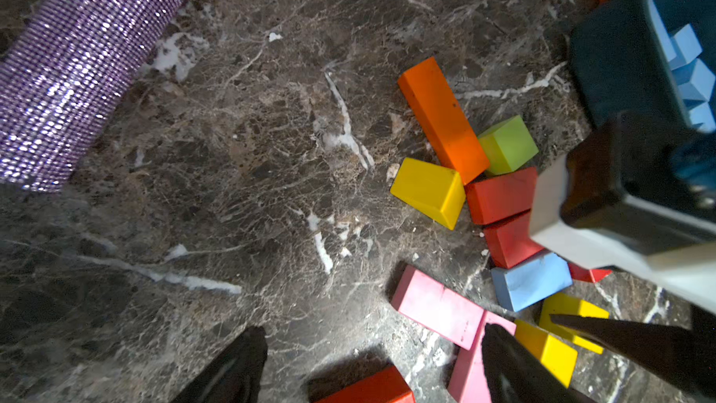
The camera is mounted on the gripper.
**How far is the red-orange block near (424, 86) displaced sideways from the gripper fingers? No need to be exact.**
right: 40 mm

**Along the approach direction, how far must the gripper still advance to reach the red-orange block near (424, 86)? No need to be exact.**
~138 mm

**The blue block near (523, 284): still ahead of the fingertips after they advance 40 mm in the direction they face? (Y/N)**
Y

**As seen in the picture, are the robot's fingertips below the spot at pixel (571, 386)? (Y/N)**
N

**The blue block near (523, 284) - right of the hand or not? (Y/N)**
Y

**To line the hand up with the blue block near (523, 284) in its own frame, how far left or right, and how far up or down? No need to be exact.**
right: 114 mm, down: 60 mm

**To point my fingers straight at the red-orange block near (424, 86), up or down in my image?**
up

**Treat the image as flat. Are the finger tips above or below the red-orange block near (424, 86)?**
below

